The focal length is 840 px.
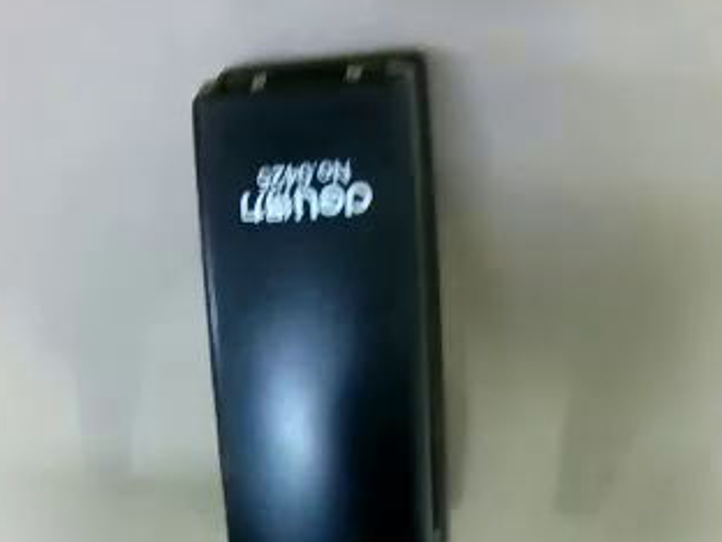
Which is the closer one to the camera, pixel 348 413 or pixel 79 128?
pixel 348 413

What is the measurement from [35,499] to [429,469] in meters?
0.096

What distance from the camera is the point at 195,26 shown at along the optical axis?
133 mm

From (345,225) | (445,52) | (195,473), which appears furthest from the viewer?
(195,473)

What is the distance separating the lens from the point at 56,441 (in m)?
0.158

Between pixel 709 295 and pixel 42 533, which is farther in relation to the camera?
pixel 42 533

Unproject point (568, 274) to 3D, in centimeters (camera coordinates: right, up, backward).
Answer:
(3.6, 0.0, -14.3)

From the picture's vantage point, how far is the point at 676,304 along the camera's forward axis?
0.470ft

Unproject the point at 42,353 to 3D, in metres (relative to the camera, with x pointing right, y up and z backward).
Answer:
(-0.061, -0.015, -0.152)

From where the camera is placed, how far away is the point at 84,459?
0.159 m

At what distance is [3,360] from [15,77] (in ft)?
0.180

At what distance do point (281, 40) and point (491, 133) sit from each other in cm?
3.7

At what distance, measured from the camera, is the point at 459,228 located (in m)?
0.141

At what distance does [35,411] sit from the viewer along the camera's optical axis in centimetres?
15.6

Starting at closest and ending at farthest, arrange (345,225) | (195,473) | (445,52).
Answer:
(345,225)
(445,52)
(195,473)

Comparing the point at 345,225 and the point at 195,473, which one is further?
the point at 195,473

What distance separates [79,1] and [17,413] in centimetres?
8.1

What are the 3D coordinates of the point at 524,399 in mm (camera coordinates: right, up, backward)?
(30, -23, -150)

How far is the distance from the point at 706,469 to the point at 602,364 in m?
0.033

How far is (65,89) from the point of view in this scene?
136 mm

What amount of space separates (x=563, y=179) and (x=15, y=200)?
3.77 inches

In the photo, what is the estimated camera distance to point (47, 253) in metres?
0.146

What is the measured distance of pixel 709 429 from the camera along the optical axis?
0.493 ft
